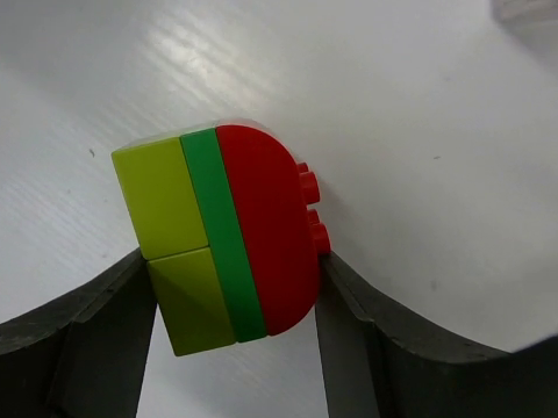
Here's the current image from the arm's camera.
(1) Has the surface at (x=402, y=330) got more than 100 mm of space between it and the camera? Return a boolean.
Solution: False
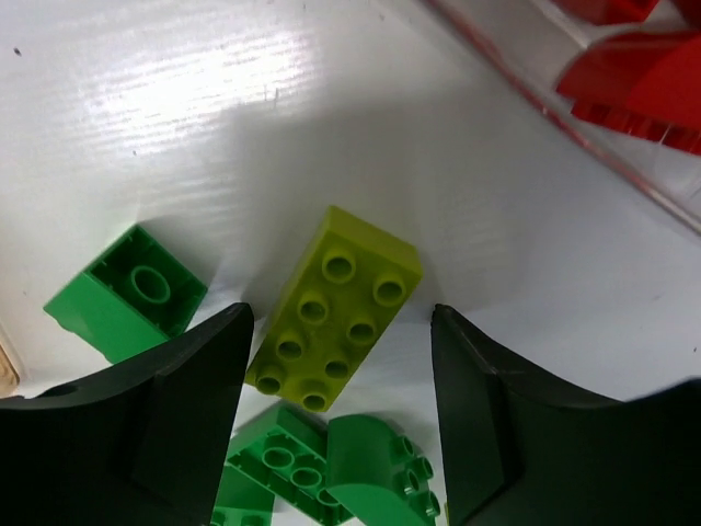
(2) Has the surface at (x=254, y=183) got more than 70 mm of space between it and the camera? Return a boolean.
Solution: True
